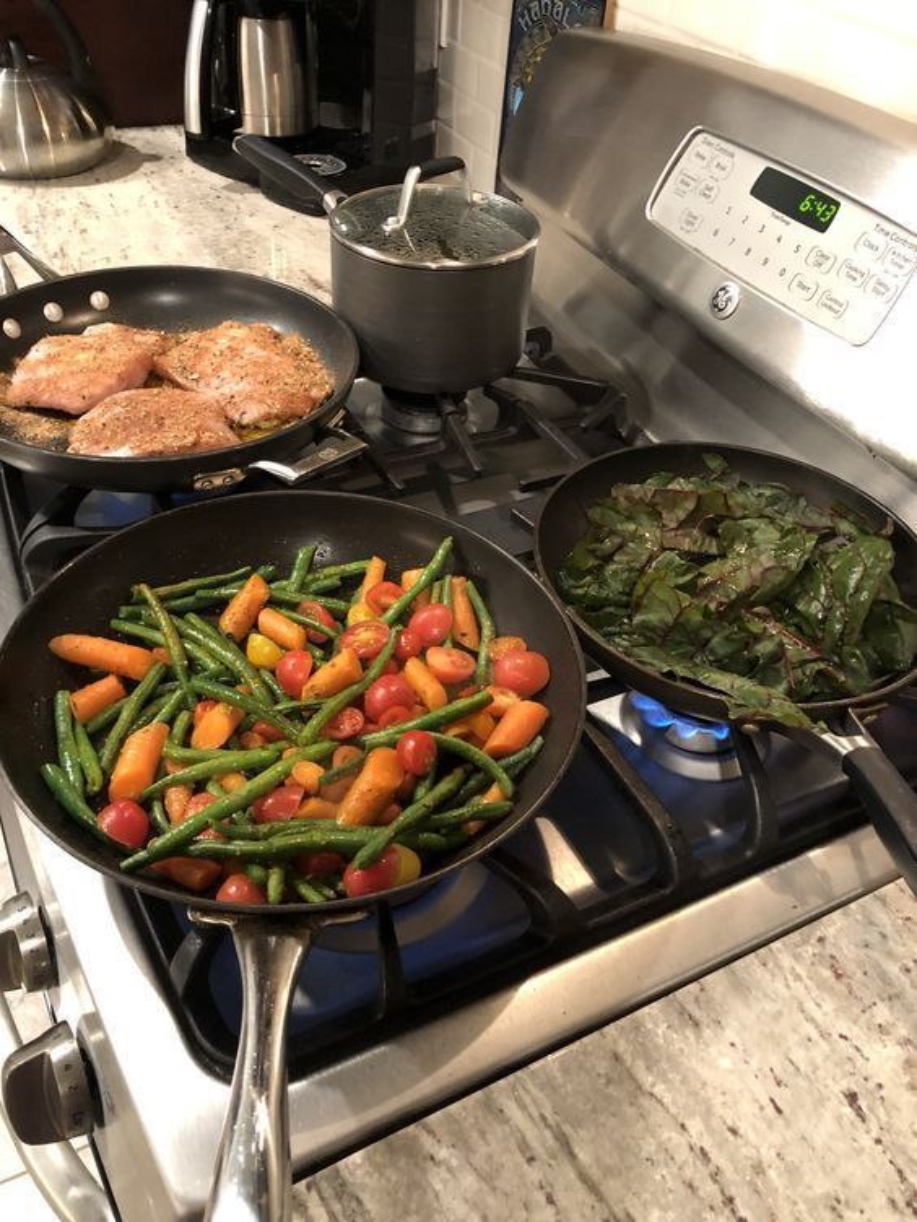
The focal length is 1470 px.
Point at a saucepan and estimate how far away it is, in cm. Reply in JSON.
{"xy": [421, 270], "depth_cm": 96.7}
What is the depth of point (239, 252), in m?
1.346
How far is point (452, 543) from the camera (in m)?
0.888
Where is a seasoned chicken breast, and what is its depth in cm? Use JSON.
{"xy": [249, 372], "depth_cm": 102.9}
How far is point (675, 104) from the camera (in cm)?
105.6
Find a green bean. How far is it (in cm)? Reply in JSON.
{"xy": [218, 810], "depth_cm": 71.6}
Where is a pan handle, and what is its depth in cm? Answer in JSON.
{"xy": [260, 1068], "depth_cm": 59.4}
